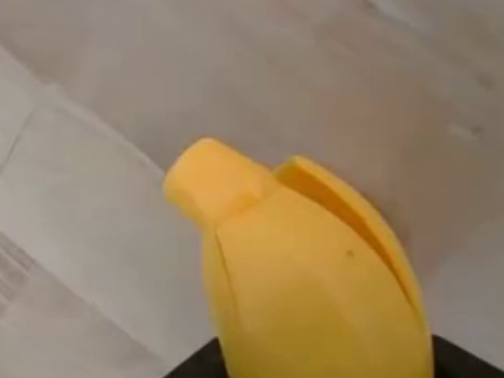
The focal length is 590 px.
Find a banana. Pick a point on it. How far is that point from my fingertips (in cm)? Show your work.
Where the fingertips would meet: pixel (324, 358), depth ≈ 10.9 cm
Banana: pixel (311, 284), depth ≈ 8.0 cm
Forward = object depth - fingertip depth = 8.0 - 10.9 = -2.9 cm
Right of the fingertips ≈ -0.5 cm
Down from the fingertips ≈ -1.5 cm
Straight-line distance = √(forward² + right² + down²) = √((-2.9)² + (-0.5)² + (-1.5)²) = 3.3 cm
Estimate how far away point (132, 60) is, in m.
0.135
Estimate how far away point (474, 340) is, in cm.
14.3
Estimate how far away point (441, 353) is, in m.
0.095
